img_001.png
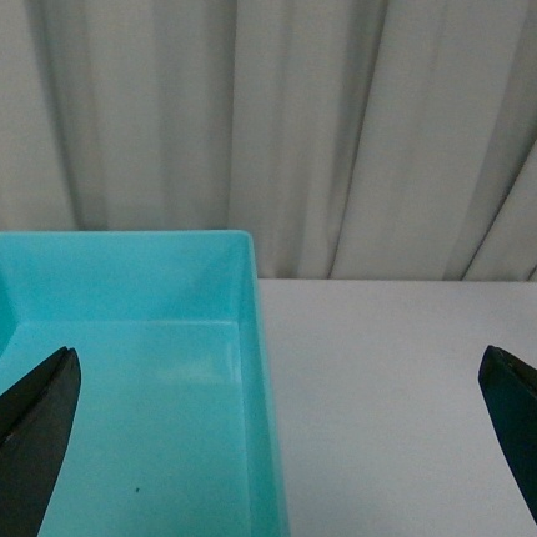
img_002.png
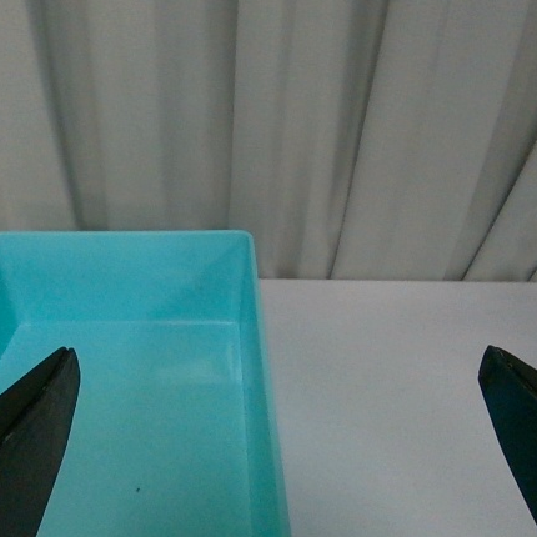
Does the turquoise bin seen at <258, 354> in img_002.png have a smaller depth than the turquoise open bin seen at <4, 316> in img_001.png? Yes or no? yes
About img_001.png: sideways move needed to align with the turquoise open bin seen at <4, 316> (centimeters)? 21.7 cm left
